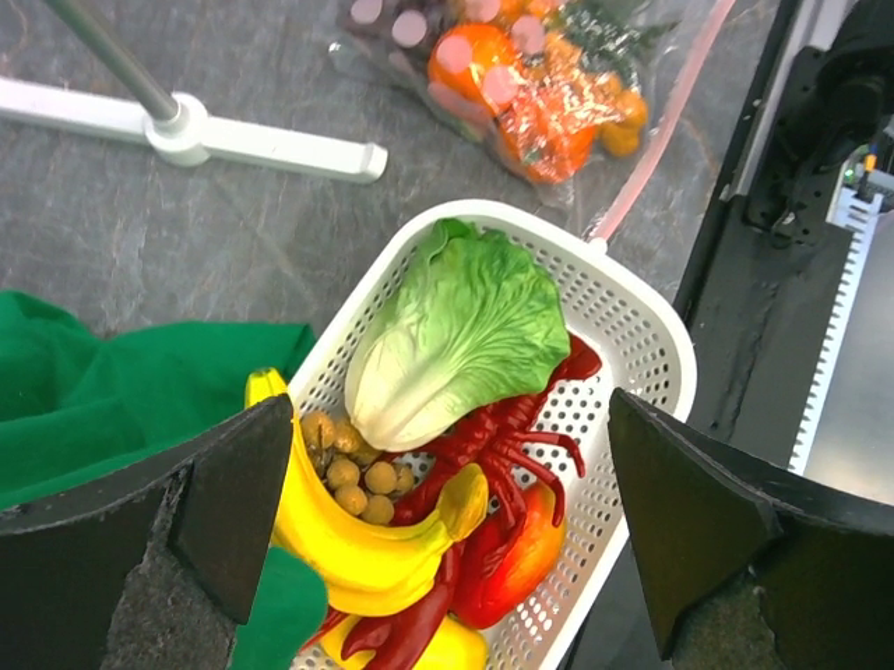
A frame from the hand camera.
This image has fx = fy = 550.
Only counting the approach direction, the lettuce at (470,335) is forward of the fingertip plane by 153 millimeters.
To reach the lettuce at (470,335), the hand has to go right.
